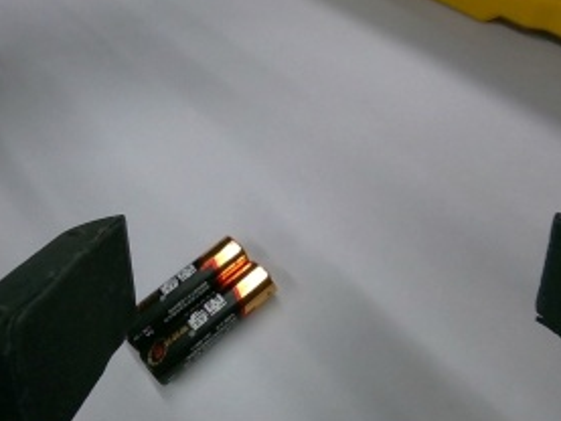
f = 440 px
Input: Need to know the nearer one: point 365,419 or point 128,162.
Output: point 365,419
Input: How far is point 161,330 from where the picture was taken? Round it.
Output: approximately 6 inches
Input: whats closer to the camera point 377,403 or point 426,108
Output: point 377,403
Input: Need depth of point 345,278 from the camera. Round it.
Output: approximately 6 inches
Input: Say the depth of point 302,83. Round it.
Output: approximately 9 inches
Input: how far between point 345,278 and point 128,162
Round it.
Output: approximately 4 inches
